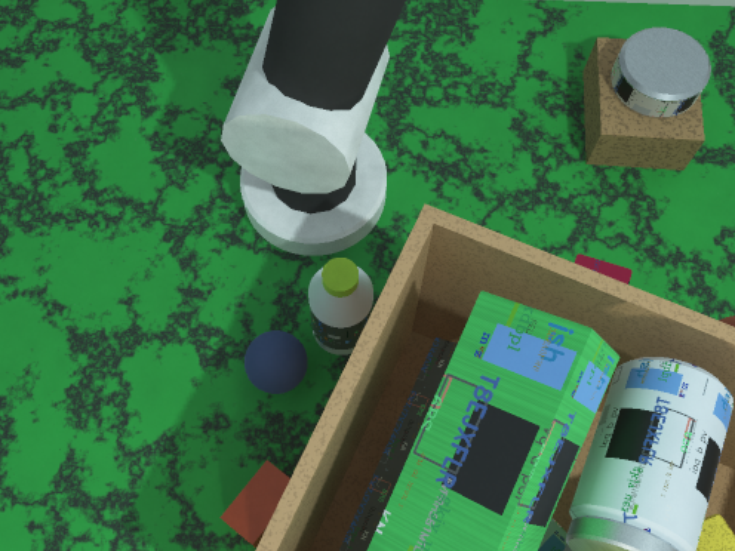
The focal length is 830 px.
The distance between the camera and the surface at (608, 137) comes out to 0.81m.
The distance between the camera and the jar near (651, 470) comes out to 0.51m.
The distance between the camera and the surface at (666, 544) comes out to 0.49m.
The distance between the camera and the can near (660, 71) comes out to 0.79m.
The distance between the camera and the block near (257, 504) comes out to 0.68m.
